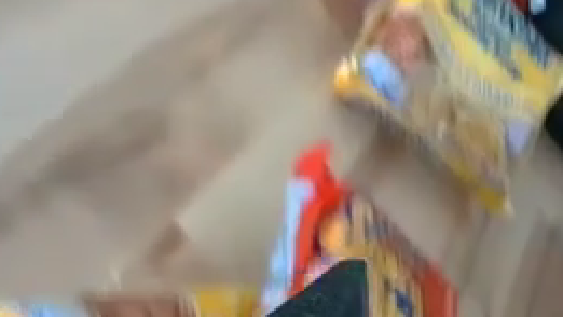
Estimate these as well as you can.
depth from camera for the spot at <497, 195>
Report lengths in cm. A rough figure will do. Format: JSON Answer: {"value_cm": 40}
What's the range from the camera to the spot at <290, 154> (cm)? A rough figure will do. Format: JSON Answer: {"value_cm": 34}
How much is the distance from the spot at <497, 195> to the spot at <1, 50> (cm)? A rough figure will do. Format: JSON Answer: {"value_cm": 27}
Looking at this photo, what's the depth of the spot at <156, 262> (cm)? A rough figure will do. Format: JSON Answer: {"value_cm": 27}
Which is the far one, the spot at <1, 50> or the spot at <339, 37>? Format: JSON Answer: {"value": "spot at <339, 37>"}
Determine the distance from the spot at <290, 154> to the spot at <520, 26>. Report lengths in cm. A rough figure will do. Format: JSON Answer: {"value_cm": 18}
